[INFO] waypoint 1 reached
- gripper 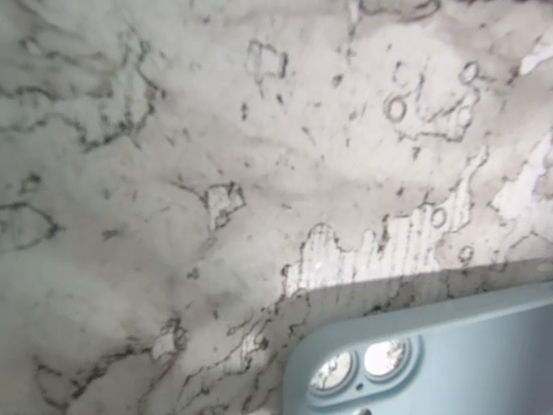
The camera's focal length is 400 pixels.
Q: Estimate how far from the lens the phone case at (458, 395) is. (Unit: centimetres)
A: It's about 12.2 cm away.
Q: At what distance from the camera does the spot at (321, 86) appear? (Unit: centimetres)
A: 9.0 cm.
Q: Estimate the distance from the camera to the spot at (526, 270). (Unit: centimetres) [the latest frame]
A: About 12.2 cm.
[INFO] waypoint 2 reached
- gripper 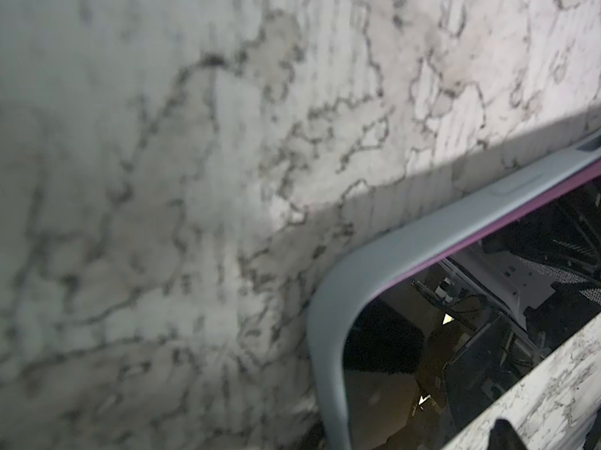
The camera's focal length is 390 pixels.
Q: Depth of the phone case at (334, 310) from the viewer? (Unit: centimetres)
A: I'd say 7.2 cm.
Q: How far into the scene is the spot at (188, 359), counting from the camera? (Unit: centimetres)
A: 7.2 cm.
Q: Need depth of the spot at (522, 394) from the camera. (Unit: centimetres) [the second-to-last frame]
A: I'd estimate 13.3 cm.
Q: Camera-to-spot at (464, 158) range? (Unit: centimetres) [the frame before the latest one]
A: 10.6 cm from the camera.
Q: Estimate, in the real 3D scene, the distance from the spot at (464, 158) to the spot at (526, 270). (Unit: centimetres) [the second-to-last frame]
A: It's about 4.6 cm.
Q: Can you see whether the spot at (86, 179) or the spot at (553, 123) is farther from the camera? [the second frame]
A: The spot at (553, 123) sits farther back.
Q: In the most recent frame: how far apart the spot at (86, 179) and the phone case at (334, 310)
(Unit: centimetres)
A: Close to 4.0 cm.
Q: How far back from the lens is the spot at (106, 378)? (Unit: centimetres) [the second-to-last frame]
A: Approximately 8.8 cm.
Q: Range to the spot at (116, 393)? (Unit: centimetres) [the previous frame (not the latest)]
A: The depth is 9.0 cm.
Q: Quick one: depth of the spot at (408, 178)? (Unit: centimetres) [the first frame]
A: The camera is 10.2 cm from the spot at (408, 178).
